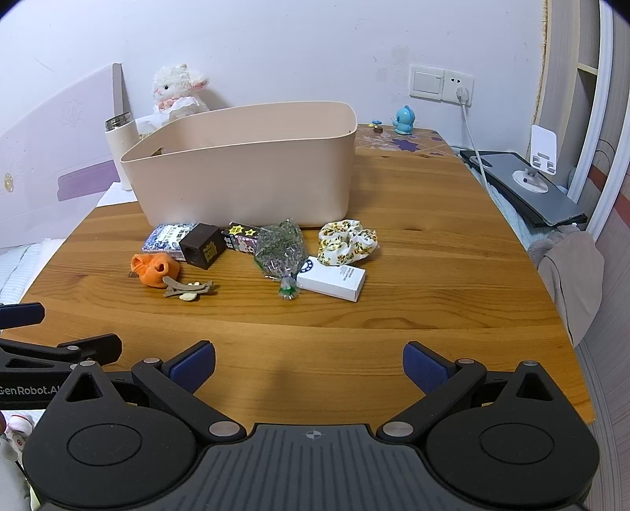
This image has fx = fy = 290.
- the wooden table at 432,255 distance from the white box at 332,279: 4.9 inches
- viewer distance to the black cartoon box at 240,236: 12.2 inches
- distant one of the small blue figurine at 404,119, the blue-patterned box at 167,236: the small blue figurine
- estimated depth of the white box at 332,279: 10.7 inches
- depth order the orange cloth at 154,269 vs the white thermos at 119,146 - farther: the white thermos
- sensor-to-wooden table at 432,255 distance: 12.2 inches
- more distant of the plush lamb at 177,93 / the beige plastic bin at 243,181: the plush lamb
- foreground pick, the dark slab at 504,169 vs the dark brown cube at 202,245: the dark brown cube
